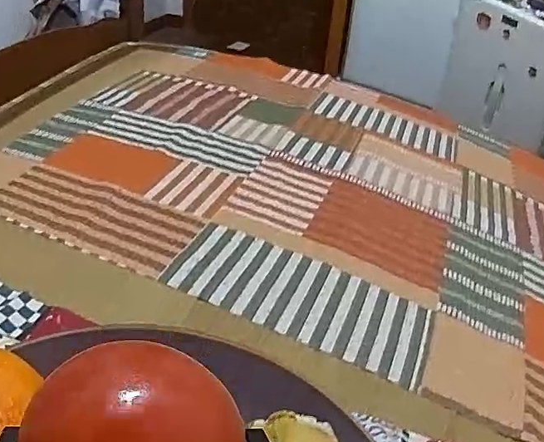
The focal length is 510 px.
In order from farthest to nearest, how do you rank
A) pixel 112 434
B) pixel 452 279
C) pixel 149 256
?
1. pixel 452 279
2. pixel 149 256
3. pixel 112 434

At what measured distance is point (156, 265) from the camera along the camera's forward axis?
55.0cm

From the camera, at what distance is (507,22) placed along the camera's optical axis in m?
1.325

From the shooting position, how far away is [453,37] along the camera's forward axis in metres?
1.438

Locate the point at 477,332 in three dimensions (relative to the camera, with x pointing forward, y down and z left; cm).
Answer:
(55.5, 11.4, -24.4)

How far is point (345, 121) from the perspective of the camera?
3.142ft

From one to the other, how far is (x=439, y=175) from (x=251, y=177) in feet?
1.129

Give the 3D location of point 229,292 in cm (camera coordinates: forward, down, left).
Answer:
(53.4, 7.5, 4.4)

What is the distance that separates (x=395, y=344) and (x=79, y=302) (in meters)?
0.329

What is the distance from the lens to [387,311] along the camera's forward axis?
0.553 metres

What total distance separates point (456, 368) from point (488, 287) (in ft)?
0.548

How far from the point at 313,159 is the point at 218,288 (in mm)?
340

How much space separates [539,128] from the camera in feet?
4.638

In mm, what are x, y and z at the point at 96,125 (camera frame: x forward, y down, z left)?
(817, -167, 283)

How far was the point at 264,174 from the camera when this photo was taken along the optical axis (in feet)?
2.448

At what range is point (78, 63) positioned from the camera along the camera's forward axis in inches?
40.81

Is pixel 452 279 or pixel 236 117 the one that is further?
pixel 236 117

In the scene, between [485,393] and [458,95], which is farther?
[458,95]

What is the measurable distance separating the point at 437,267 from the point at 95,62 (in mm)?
823

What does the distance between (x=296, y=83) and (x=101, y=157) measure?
51.8 centimetres

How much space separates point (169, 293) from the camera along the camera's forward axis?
0.517 meters

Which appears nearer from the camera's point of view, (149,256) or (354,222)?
(149,256)

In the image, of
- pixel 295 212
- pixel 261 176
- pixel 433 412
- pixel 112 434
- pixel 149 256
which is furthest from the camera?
pixel 261 176
